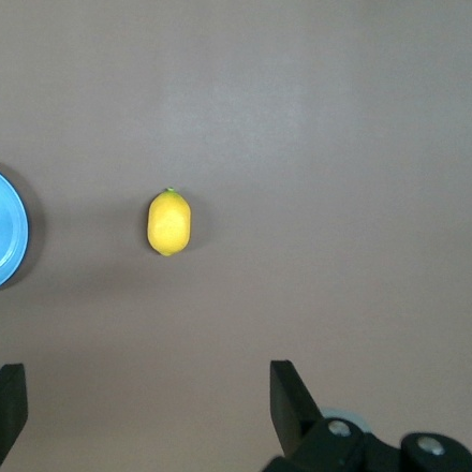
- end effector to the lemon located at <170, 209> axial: 389 millimeters
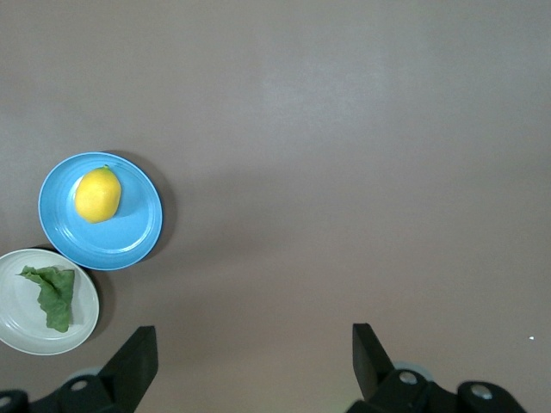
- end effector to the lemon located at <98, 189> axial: 341 millimeters
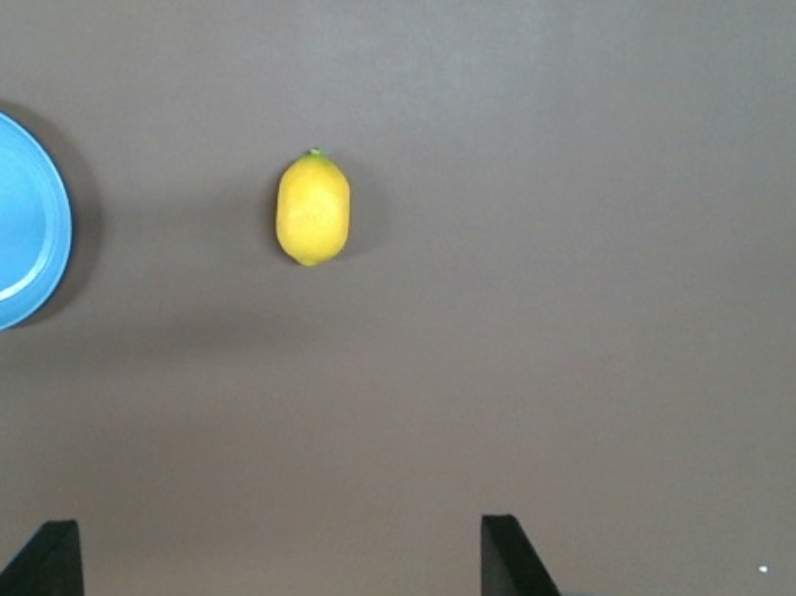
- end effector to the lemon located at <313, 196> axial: 368 millimeters
